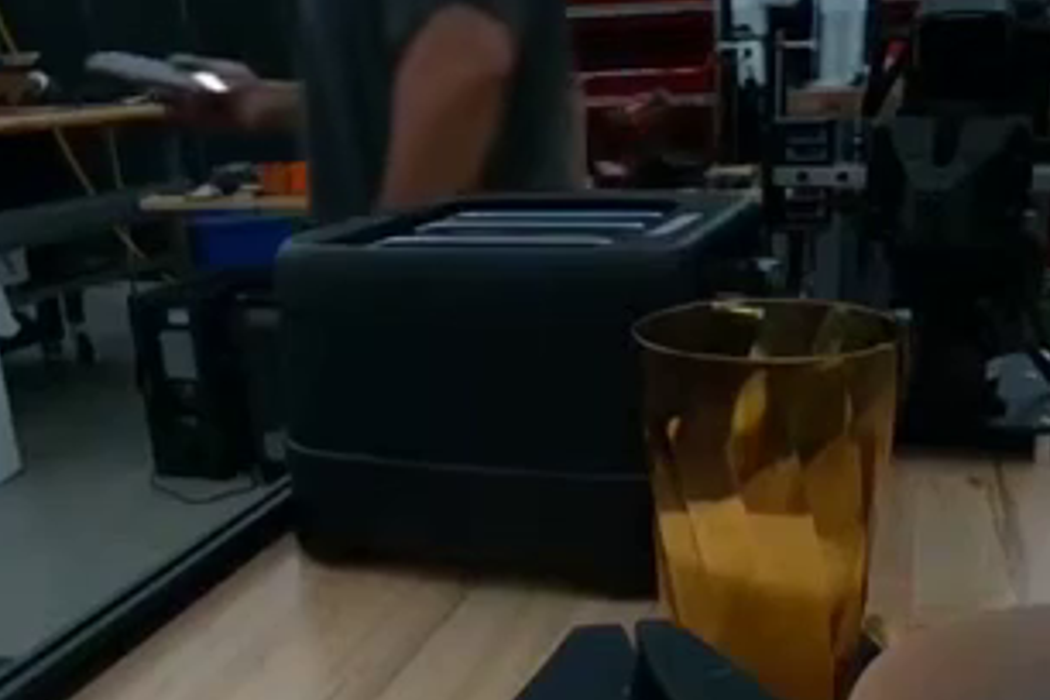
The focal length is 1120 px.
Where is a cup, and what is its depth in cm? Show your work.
Pixel: (770, 372)
Edge pixels: (655, 504), (871, 518)
Span in the image = sqrt((871 - 655)^2 + (518 - 504)^2) = 216 px
Physical span: about 7.1 cm
Distance = focal length * physical span / span in the image = 1120 * 7.1 / 216 = 36.8 cm
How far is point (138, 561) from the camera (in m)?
2.77
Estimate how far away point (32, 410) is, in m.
4.03
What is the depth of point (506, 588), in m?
0.55
